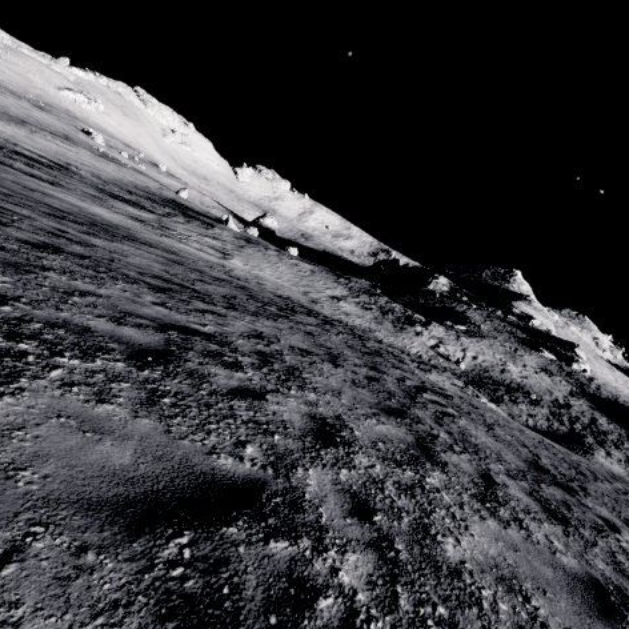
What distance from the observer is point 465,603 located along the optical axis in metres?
3.06

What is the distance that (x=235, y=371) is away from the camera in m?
5.82

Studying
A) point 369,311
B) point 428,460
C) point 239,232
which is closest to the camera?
point 428,460

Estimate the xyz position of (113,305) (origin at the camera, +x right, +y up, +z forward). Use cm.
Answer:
(-272, 15, 603)

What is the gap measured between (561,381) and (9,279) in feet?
138

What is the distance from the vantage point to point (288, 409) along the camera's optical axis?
5.31 m

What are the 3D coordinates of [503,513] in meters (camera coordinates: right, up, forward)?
(2.34, -2.42, 5.36)

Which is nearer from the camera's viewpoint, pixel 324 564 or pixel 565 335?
pixel 324 564

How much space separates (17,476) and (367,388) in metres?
7.35

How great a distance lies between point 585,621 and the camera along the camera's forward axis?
3665 mm

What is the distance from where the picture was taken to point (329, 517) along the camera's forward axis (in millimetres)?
3285

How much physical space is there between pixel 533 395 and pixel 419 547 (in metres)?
27.0

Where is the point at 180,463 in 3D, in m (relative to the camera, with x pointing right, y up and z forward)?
(-0.89, -0.98, 3.04)

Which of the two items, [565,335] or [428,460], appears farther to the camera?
[565,335]

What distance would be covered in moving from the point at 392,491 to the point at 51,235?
322 inches

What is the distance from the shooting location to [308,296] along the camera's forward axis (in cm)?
2676

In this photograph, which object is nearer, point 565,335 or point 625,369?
point 565,335

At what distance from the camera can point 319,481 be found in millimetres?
3777

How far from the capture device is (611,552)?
6.04 m

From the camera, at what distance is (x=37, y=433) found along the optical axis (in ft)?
8.63

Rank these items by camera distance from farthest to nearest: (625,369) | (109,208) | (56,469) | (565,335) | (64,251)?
1. (625,369)
2. (565,335)
3. (109,208)
4. (64,251)
5. (56,469)

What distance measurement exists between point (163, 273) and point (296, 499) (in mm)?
8656

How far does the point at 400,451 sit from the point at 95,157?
45728mm
